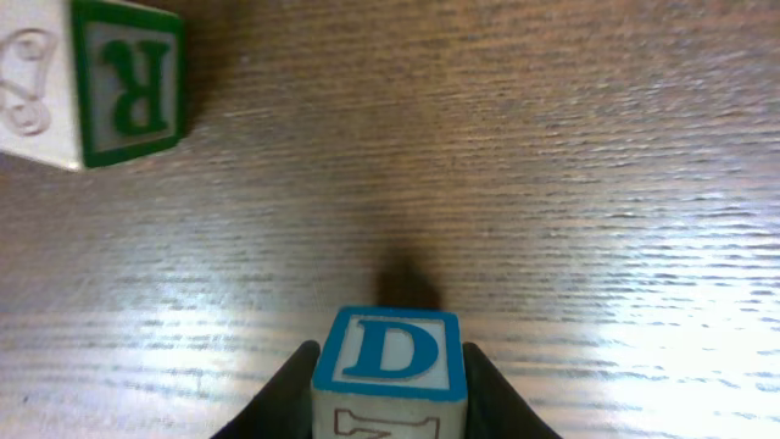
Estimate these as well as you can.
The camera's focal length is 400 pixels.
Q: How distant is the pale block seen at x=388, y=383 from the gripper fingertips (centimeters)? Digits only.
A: 2.4
